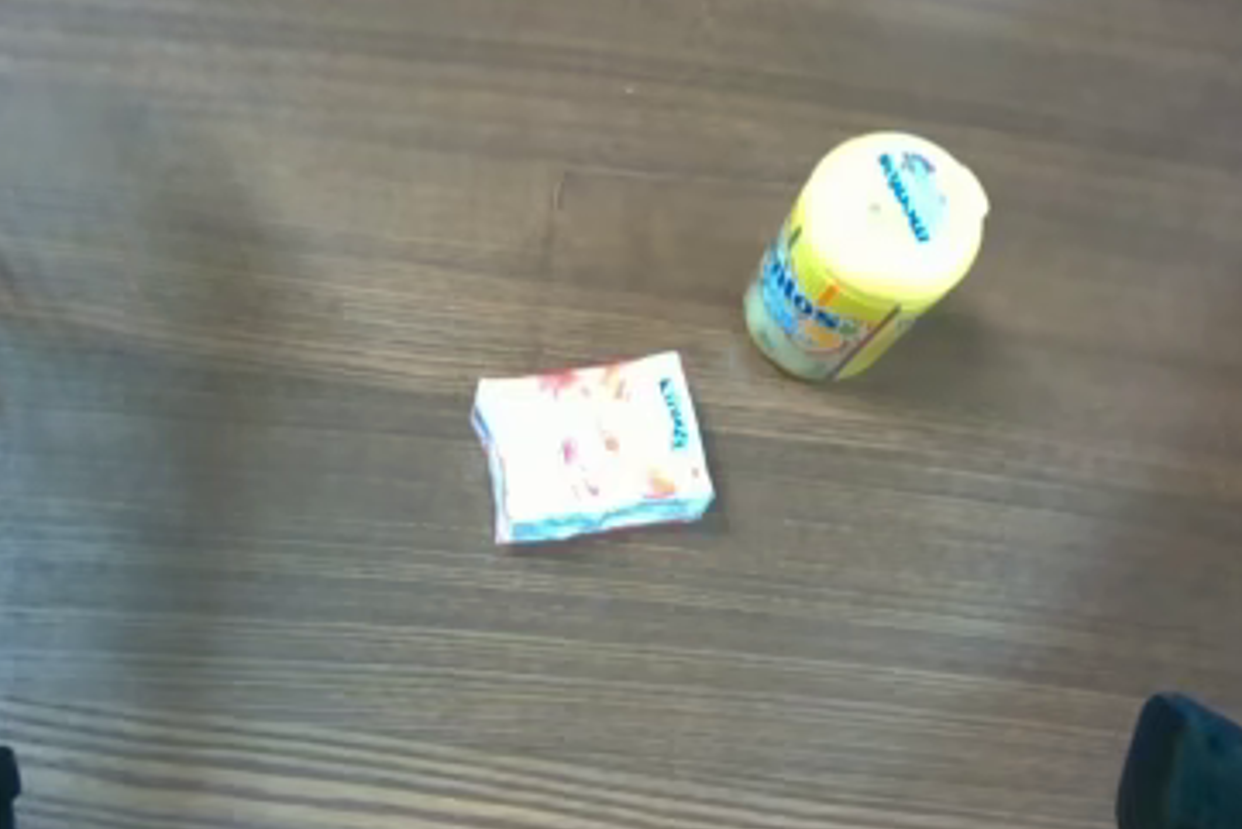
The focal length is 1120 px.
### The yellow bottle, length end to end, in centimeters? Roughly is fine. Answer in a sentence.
The longest visible dimension of the yellow bottle is 10 cm.

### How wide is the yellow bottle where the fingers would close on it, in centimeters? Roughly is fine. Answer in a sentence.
To grasp the yellow bottle, the gripper must open about 5 cm.

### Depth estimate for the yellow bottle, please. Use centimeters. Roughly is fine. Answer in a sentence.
The yellow bottle sits 34 cm from the camera.

